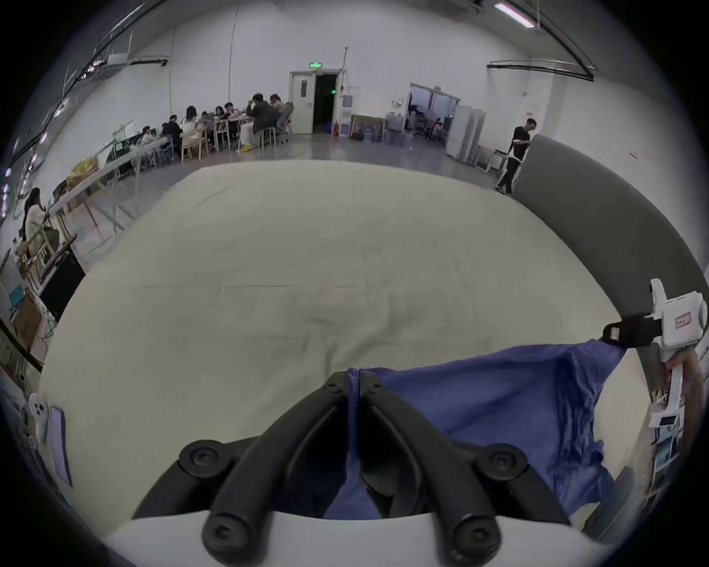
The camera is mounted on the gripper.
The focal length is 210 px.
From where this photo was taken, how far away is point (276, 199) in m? 0.56 meters.
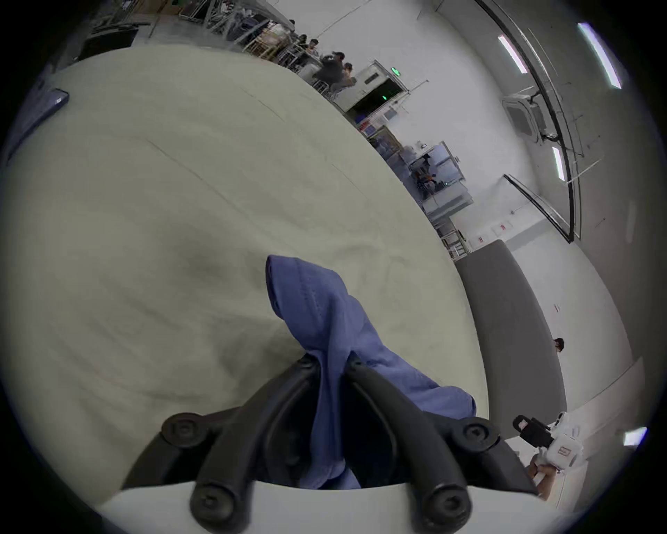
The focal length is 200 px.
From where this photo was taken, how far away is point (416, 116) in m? 4.94 meters.
